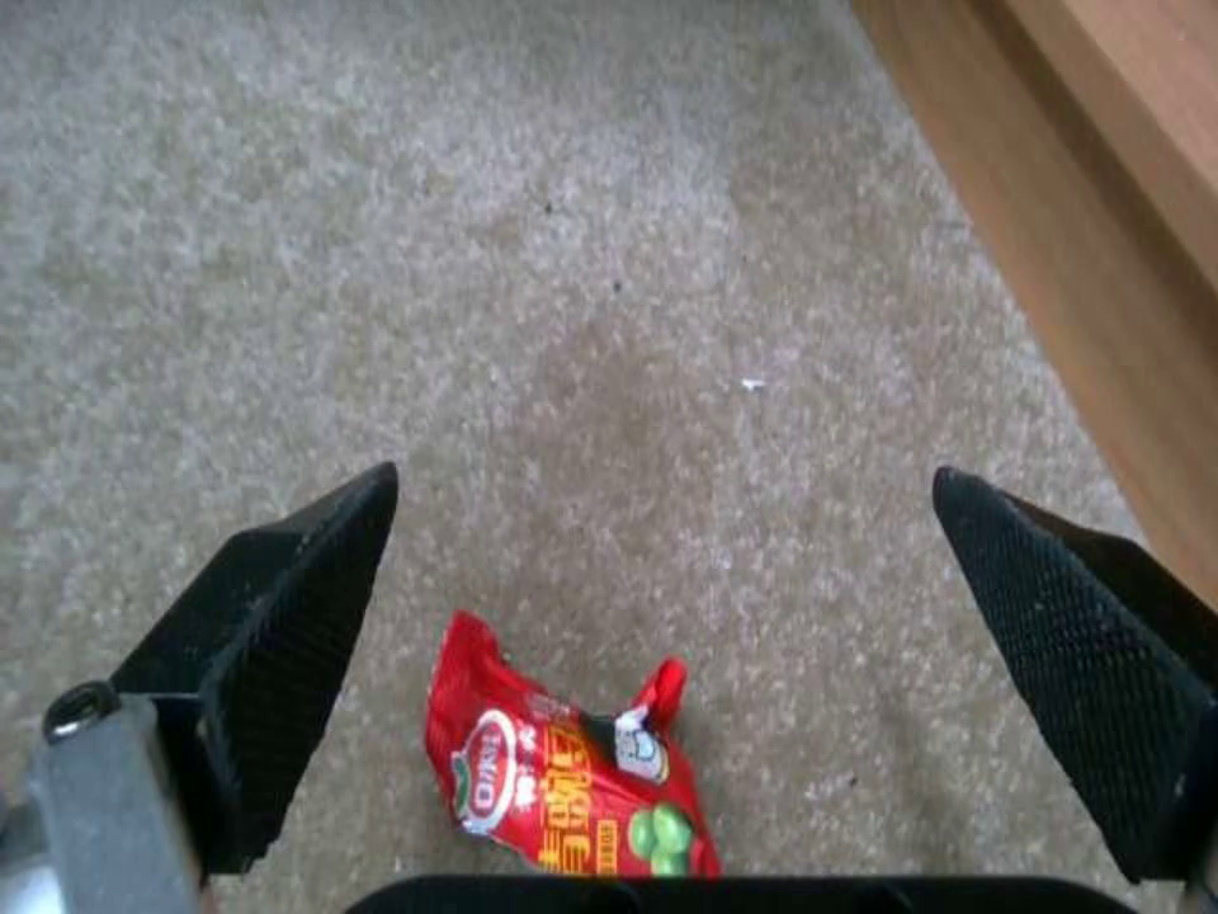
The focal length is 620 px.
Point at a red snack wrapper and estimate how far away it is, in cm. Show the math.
Pixel: (558, 788)
Edges: (427, 724), (696, 783)
Size in pixels = √((696 - 427)² + (783 - 724)²) = 275 px
Physical size ≈ 6.3 cm
Depth = focal length · physical size / size in pixels = 620 · 6.3 / 275 = 14.2 cm
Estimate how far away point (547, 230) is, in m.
0.229
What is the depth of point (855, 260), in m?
0.244
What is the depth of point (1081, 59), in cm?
18.9
